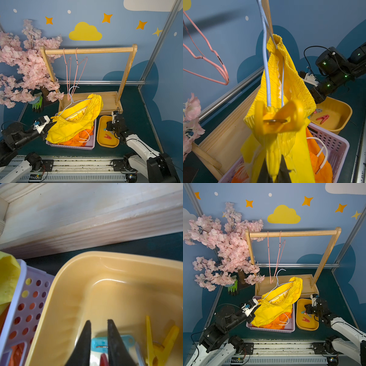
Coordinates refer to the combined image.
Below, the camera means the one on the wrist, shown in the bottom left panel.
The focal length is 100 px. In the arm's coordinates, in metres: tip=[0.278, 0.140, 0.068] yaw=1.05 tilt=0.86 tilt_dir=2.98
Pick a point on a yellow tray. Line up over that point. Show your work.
Yellow tray: at (109, 265)
Where the gripper would land: (113, 320)
Error right in the picture ≈ 0.009 m (as if seen from straight overhead; perspective puts the point's pixel left of the landing spot)
Error up in the picture ≈ 0.061 m
Picture right, in the arm's axes = (cos(yaw), sin(yaw)) = (cos(1.05), sin(1.05)) = (0.498, 0.867)
Picture up, in the arm's axes = (-sin(yaw), cos(yaw)) = (-0.867, 0.498)
Move = error right · picture right + error up · picture up = 0.009 · (0.498, 0.867) + 0.061 · (-0.867, 0.498) = (-0.048, 0.038) m
New position = tip + move = (0.278, 0.140) + (-0.048, 0.038) = (0.230, 0.178) m
Distance to move = √((-0.048)² + 0.038²) = 0.061 m
Lined up to begin with (within 0.02 m)? 0.061 ≥ 0.02, so no
